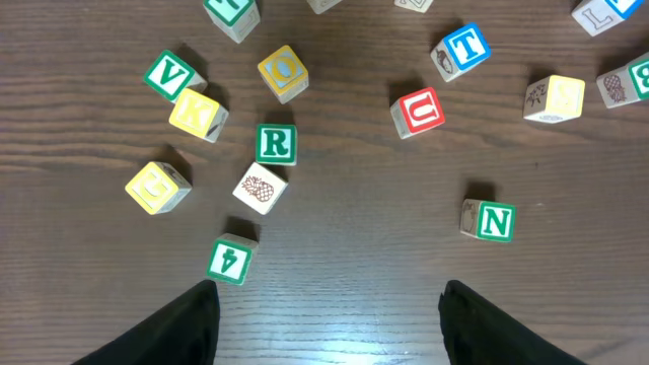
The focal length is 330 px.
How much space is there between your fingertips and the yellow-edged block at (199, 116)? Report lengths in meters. 0.202 m
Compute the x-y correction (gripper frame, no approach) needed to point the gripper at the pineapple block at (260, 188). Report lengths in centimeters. 5.1 cm left; 4.2 cm down
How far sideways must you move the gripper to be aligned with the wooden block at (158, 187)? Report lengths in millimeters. 127 mm left
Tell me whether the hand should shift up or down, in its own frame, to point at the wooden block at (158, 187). down
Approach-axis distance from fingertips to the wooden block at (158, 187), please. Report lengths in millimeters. 152 mm
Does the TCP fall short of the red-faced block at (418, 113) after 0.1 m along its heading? yep
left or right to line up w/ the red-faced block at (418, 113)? right
